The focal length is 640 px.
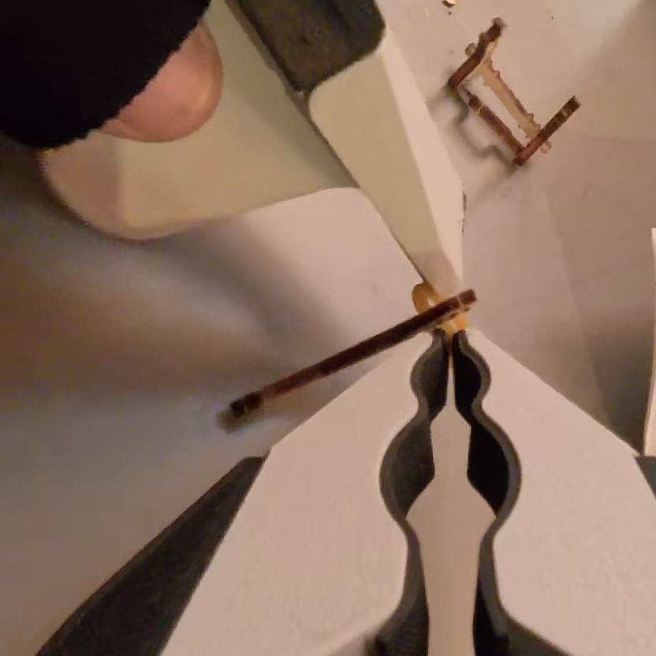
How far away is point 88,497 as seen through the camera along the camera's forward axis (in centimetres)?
13.2

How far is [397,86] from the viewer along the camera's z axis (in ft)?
0.318

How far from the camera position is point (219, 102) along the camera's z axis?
0.104 m

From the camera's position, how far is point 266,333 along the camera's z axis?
0.158m

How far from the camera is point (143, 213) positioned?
11.6cm

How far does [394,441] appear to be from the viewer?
0.096 m

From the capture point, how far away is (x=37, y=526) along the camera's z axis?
0.417 feet

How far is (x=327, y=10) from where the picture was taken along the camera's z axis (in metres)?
0.085

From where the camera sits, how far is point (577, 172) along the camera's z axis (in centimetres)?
22.7
